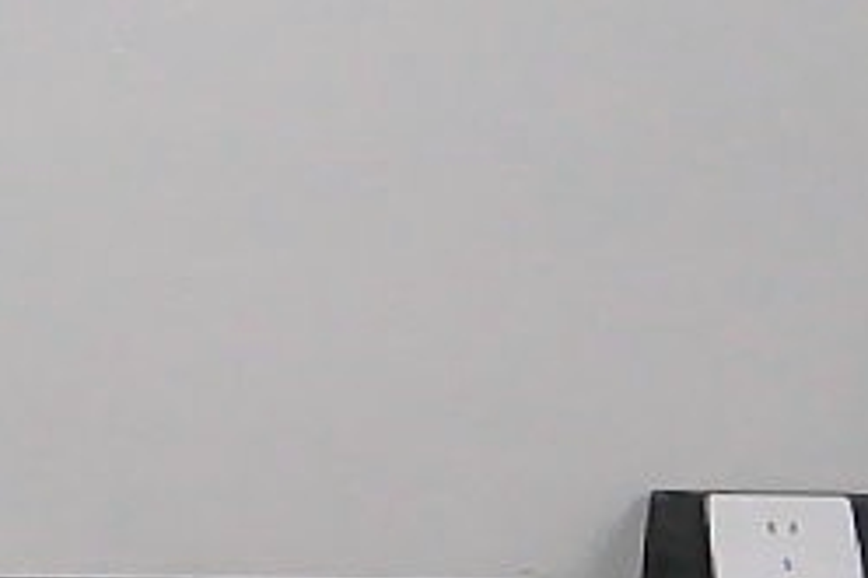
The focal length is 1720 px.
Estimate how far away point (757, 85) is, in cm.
94.8
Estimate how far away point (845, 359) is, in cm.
101.2
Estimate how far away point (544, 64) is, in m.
0.948
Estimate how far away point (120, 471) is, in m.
1.061
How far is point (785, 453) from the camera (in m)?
1.036
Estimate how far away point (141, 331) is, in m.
1.022
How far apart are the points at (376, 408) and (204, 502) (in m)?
0.125
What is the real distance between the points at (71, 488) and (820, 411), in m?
0.457
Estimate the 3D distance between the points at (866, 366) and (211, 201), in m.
0.395
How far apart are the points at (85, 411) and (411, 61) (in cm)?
28.6
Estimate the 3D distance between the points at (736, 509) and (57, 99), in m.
0.460
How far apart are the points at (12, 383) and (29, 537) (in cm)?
10.3
